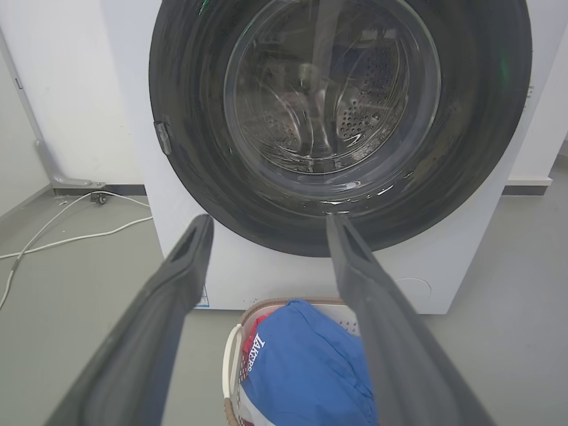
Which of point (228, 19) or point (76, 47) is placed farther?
point (76, 47)

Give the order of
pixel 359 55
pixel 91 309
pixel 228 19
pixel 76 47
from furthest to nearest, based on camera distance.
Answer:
1. pixel 76 47
2. pixel 91 309
3. pixel 359 55
4. pixel 228 19

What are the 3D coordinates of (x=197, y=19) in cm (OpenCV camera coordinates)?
(-10.5, -23.7, 34.0)

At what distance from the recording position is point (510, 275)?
0.797m

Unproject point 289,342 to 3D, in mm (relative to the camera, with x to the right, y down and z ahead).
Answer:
(7, 212, 482)

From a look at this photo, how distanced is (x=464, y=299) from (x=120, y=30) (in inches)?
34.89

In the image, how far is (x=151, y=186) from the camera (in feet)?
1.619

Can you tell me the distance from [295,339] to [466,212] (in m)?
0.363

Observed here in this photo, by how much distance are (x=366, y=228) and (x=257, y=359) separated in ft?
0.903

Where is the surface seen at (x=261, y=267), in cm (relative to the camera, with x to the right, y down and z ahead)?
(-4.6, 10.9, 58.7)

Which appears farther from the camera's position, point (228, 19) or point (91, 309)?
point (91, 309)

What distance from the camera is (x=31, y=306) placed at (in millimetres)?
717

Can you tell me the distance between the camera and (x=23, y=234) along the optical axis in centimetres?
97.5

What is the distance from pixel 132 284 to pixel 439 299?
0.763m

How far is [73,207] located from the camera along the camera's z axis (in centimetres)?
111.6

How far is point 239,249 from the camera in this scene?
56.4 cm

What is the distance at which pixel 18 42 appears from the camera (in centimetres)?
87.1

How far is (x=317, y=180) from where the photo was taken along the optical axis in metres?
0.519

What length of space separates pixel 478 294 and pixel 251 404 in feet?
2.061

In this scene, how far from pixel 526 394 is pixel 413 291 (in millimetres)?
265

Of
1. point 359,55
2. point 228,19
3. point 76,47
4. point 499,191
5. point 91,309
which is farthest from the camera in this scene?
point 76,47

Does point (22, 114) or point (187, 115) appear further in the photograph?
point (22, 114)

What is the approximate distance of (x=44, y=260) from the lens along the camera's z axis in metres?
0.866
